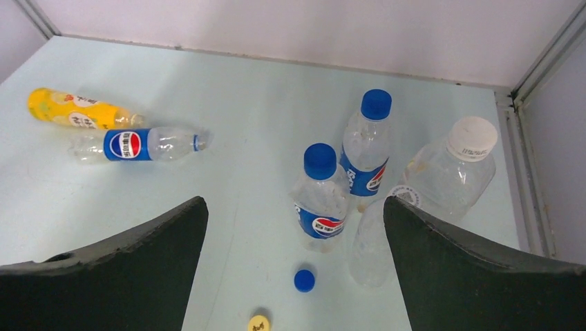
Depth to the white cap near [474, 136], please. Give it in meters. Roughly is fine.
0.27
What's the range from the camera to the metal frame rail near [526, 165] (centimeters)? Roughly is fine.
55
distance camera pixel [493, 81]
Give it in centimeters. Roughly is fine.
63
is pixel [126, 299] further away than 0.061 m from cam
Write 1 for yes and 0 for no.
1
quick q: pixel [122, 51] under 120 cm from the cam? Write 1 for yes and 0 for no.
1
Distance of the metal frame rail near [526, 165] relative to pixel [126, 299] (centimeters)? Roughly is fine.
67
